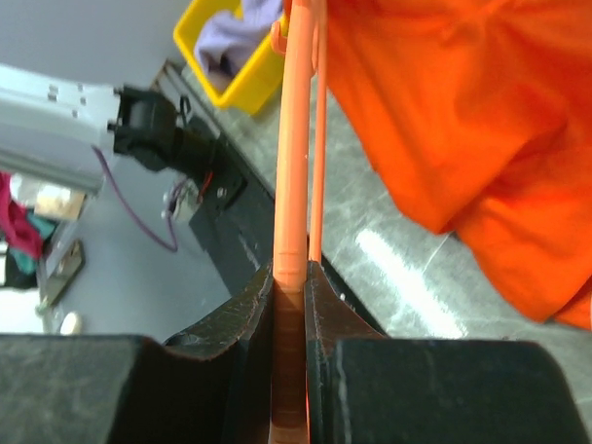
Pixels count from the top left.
From the lens, the spot at pixel <538, 284> is about 25.7 cm away.
The distance from the camera to the spot at pixel <398, 215> comes out to 36.5 cm.
The spot at pixel <158, 32> sits 70.8 cm from the camera.
Looking through the camera, the spot at pixel <142, 78> is about 75.2 cm away.
As the crow flies, the spot at pixel <398, 215> to the spot at pixel <538, 284> is 13.7 cm.
In terms of distance to the camera, between the spot at pixel <336, 302> and the spot at pixel <178, 165> the larger belongs to the spot at pixel <178, 165>.
The spot at pixel <236, 313> lies at roughly 9.2 cm from the camera.
